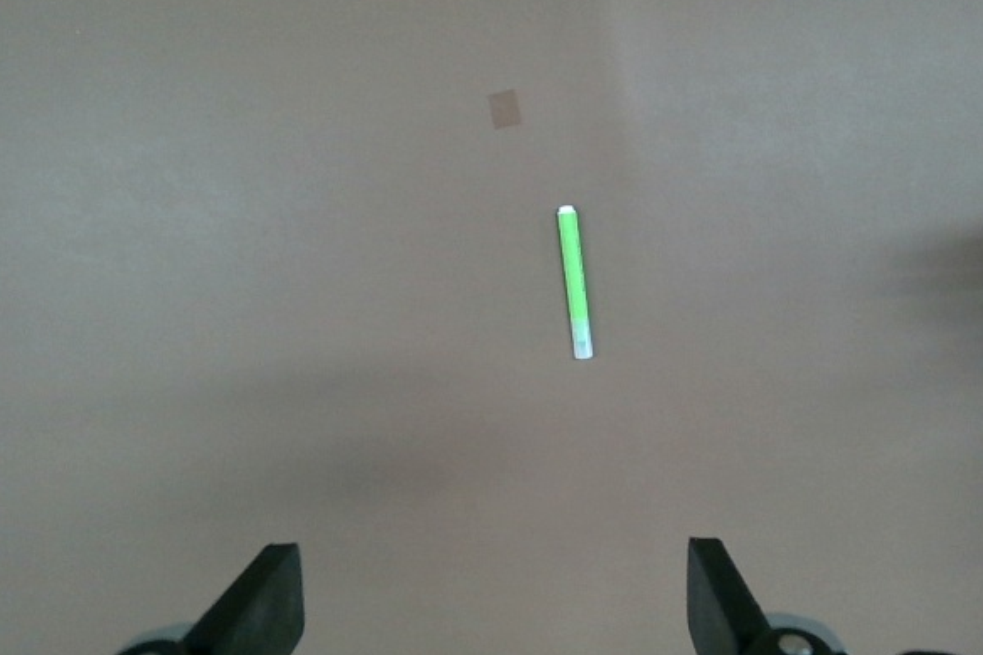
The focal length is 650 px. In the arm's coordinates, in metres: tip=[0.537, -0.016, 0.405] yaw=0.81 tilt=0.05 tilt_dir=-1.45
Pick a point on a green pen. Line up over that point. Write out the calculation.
Green pen: at (564, 214)
Going straight down, the gripper lands at: (542, 317)
Gap right in the image ≈ 0.021 m
Gap up in the image ≈ 0.089 m
Image right, in the arm's axes = (cos(yaw), sin(yaw)) = (cos(0.81), sin(0.81)) = (0.689, 0.724)
Image up, in the arm's axes = (-sin(yaw), cos(yaw)) = (-0.724, 0.689)
Move = gap right × image right + gap up × image up = 0.021 × (0.689, 0.724) + 0.089 × (-0.724, 0.689) = (-0.050, 0.077) m
Goal = tip + move = (0.537, -0.016) + (-0.050, 0.077) = (0.487, 0.061) m
Distance to move = √((-0.050)² + 0.077²) = 0.092 m
Lined up before moving (within 0.02 m)? 0.092 ≥ 0.02, so no
